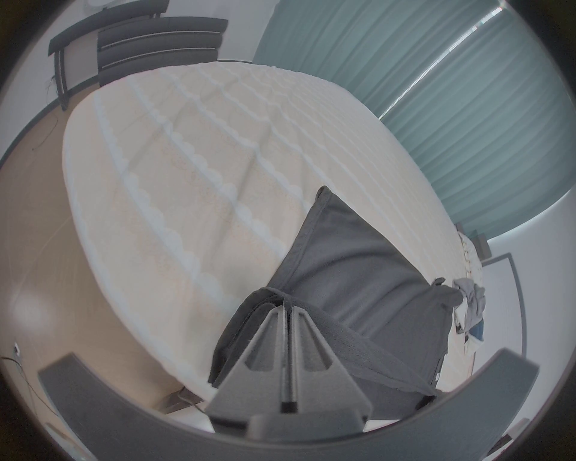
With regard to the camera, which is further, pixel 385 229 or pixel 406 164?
pixel 406 164

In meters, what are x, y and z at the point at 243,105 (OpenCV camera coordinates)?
(-0.084, -0.244, 0.250)

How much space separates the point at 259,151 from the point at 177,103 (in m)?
0.174

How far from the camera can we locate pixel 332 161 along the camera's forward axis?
0.295 metres

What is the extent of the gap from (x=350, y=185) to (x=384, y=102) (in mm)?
1408

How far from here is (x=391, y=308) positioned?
20.8cm

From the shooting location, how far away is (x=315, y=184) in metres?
0.241

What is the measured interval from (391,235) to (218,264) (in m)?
0.328

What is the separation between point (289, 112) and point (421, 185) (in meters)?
0.812

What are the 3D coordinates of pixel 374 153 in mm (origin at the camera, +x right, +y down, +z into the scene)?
(294, -256, 445)

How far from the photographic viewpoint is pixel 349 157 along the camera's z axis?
1.109 feet

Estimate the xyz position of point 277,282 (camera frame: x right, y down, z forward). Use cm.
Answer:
(-0.9, 5.3, 15.4)

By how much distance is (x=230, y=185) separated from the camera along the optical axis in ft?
0.569

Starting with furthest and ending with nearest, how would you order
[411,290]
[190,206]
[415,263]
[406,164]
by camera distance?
[406,164] > [415,263] > [411,290] > [190,206]

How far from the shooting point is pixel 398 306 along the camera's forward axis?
0.218m

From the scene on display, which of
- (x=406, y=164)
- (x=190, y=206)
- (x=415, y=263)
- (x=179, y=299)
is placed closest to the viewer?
(x=179, y=299)

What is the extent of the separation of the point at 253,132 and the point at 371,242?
0.870ft

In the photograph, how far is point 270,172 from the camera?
0.209 meters

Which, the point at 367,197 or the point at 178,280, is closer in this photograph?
the point at 178,280

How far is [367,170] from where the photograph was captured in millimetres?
357

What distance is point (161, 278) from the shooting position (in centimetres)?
11.2

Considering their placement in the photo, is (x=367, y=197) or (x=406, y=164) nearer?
(x=367, y=197)

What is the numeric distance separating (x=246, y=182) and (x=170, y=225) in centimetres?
9.9
